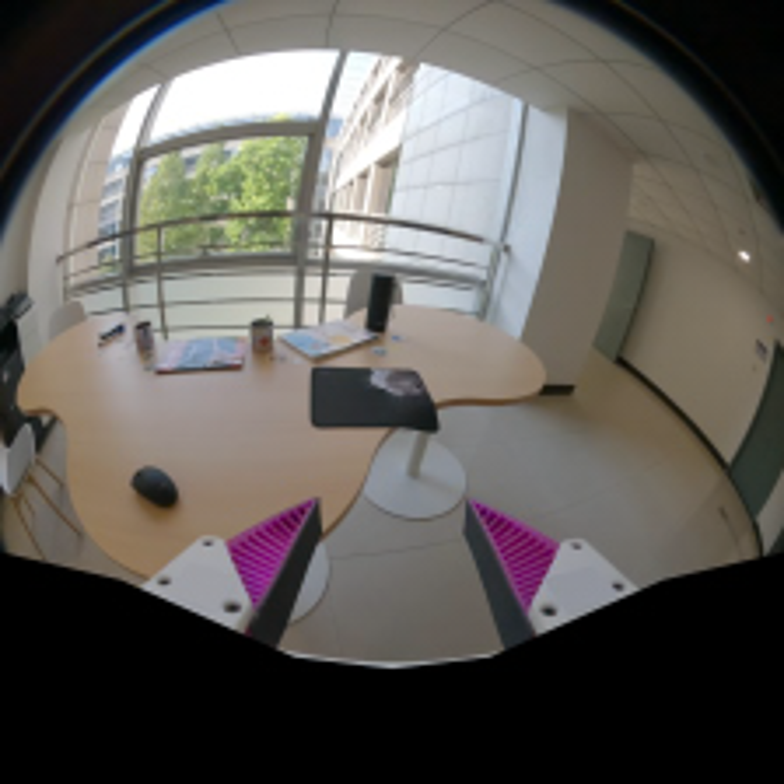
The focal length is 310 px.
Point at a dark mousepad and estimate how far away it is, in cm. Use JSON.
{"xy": [337, 397], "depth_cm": 71.9}
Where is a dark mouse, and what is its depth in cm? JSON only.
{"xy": [152, 484], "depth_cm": 36.1}
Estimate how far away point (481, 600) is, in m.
0.977
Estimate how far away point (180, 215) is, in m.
1.463
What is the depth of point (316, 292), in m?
2.104
